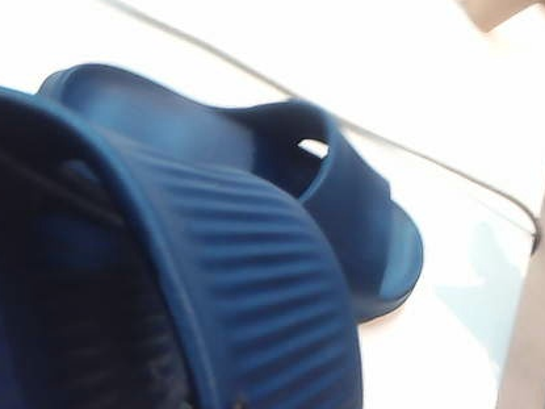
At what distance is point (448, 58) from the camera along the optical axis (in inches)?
26.85

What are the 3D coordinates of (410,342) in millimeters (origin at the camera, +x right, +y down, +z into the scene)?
(100, 100, 438)

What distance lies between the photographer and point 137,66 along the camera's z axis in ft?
1.35

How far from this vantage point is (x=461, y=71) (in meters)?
0.69

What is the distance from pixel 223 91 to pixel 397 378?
240mm

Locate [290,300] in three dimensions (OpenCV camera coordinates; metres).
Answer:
(0.004, 0.021, 0.131)

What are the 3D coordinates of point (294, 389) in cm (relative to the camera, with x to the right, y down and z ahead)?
(0.5, 3.8, 12.5)

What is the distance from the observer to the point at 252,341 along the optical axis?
0.393 ft

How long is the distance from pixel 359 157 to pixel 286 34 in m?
0.19

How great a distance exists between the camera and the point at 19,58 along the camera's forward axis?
35.9 cm

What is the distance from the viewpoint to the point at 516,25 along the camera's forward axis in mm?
846

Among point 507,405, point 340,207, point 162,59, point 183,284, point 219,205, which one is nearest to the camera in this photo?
point 183,284

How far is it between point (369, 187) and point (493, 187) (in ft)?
0.86

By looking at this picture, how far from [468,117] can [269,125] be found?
1.073 feet

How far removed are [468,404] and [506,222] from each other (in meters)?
0.21

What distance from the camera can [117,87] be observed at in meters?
0.36

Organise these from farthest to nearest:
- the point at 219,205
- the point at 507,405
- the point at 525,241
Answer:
the point at 525,241
the point at 507,405
the point at 219,205

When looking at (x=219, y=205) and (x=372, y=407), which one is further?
(x=372, y=407)

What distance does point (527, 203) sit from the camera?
0.62 m

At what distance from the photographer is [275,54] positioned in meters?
0.51

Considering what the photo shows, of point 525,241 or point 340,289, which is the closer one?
point 340,289

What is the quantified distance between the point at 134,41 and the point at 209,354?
35.9 centimetres

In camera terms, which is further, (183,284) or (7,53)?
(7,53)
